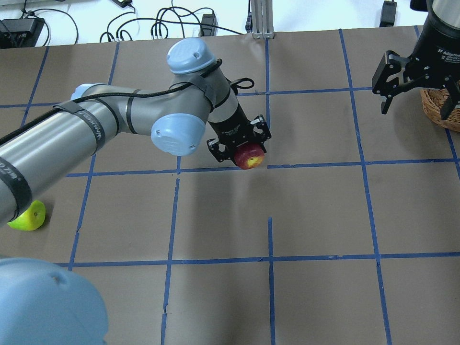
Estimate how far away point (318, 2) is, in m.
1.229
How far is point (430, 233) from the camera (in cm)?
79.6
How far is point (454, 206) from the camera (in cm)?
81.6
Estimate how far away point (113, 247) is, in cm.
81.7
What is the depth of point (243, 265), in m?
0.777
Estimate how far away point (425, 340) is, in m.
0.701
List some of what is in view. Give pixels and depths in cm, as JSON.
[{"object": "green apple", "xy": [33, 218], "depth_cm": 80.7}, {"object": "red yellow apple", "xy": [249, 155], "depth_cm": 77.3}, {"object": "black power adapter", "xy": [388, 13], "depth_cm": 115.5}, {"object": "aluminium frame post", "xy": [262, 10], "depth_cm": 97.1}]
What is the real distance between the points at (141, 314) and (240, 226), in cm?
29.4
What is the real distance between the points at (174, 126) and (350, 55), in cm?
71.7
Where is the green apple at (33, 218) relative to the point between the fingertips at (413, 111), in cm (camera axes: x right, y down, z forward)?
-79.3, 20.9, 27.1
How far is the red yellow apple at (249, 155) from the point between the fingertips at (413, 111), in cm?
36.5
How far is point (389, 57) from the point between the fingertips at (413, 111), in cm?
12.0
